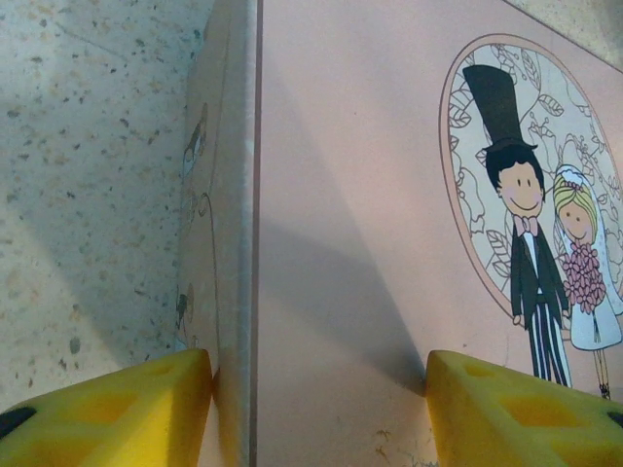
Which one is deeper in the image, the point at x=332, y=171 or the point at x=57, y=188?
The point at x=57, y=188.
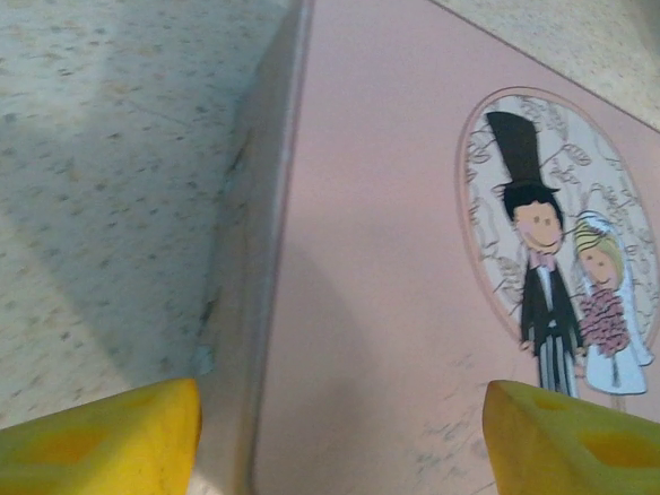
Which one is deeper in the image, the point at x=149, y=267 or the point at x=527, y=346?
The point at x=149, y=267.
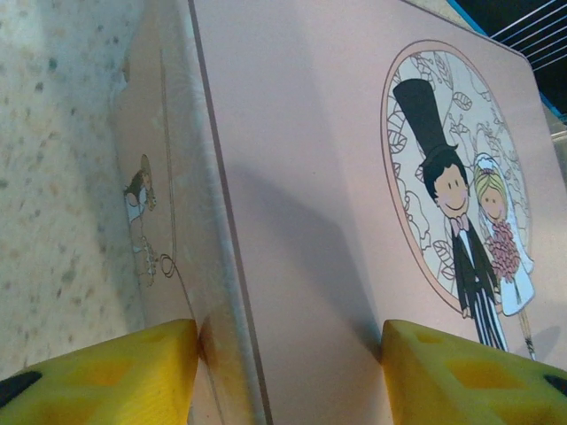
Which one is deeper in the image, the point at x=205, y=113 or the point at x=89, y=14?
The point at x=89, y=14.
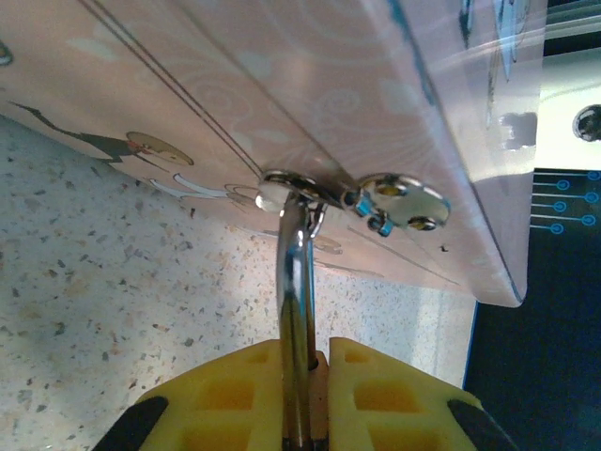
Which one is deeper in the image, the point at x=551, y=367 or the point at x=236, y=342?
The point at x=551, y=367.
